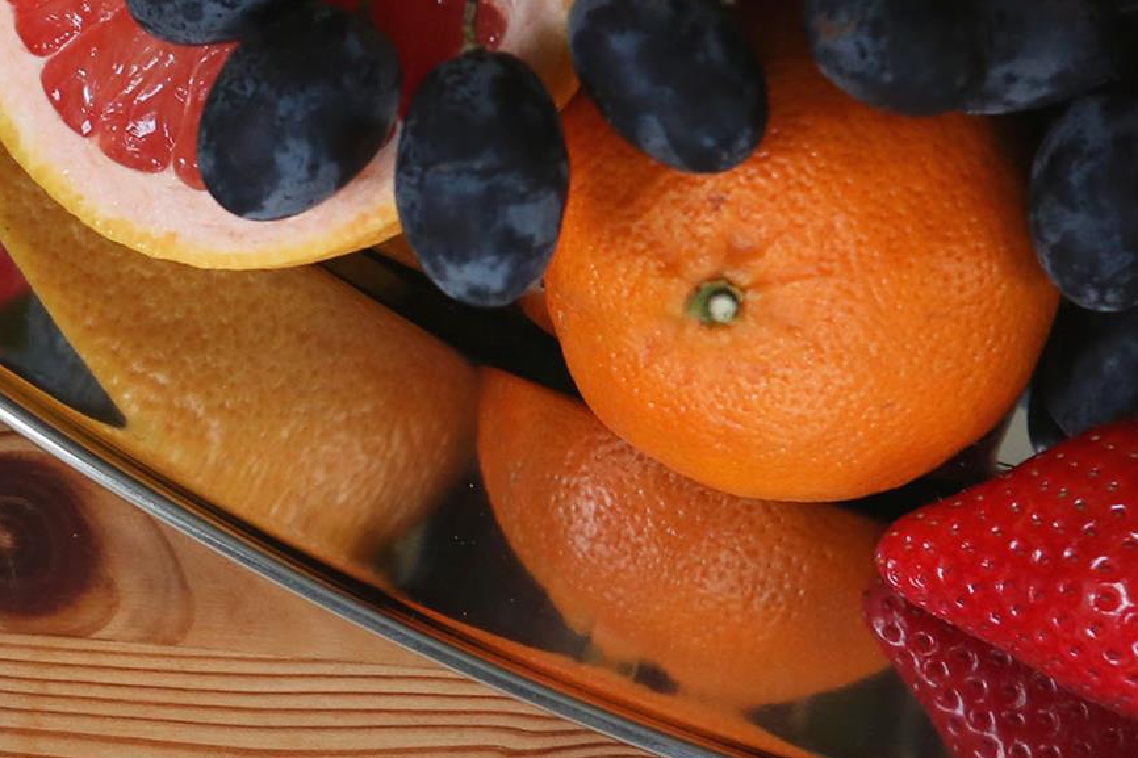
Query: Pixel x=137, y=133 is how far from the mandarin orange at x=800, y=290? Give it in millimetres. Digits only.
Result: 87
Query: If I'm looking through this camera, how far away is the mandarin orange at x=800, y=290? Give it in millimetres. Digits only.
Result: 389
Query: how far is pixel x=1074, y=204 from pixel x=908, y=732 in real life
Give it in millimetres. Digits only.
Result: 85
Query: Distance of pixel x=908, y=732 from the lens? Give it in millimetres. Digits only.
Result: 430
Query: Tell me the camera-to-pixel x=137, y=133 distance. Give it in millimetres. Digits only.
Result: 417
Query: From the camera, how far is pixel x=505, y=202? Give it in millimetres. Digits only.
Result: 375
